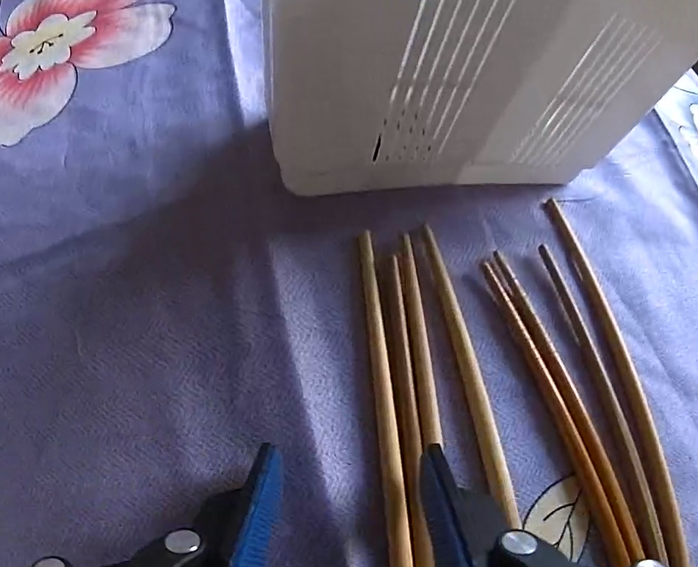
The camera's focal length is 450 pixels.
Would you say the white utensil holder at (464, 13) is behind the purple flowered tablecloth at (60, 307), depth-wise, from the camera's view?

No.

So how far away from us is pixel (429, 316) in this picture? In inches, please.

Around 6.0 in.

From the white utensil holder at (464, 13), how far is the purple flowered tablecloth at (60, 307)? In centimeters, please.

Around 15.4 cm.

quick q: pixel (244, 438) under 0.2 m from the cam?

Yes.

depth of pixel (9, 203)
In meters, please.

Around 0.151 m.

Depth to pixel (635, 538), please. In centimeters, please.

Around 12.5 cm.

